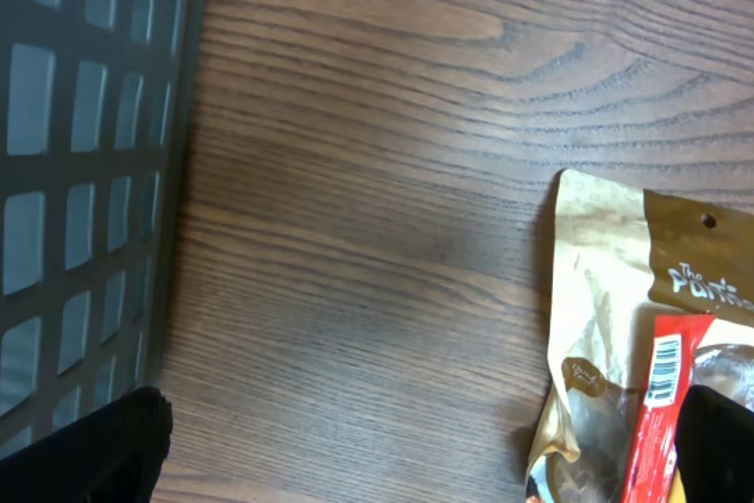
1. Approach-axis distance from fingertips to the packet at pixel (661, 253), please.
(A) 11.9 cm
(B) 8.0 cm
(A) 11.9 cm
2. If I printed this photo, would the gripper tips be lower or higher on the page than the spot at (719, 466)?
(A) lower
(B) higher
(B) higher
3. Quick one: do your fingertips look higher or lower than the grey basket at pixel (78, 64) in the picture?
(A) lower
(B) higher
(A) lower
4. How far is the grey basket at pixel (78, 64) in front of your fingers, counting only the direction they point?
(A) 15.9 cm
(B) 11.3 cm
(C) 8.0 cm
(C) 8.0 cm
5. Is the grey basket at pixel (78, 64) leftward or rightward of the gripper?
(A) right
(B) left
(B) left
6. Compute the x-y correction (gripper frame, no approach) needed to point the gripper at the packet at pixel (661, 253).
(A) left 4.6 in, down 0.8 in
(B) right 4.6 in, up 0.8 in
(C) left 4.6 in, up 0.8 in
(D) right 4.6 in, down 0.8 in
(D) right 4.6 in, down 0.8 in
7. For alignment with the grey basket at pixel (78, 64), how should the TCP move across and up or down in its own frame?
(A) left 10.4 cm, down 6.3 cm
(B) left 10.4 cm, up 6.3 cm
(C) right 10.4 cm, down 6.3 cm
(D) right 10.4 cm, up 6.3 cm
(B) left 10.4 cm, up 6.3 cm
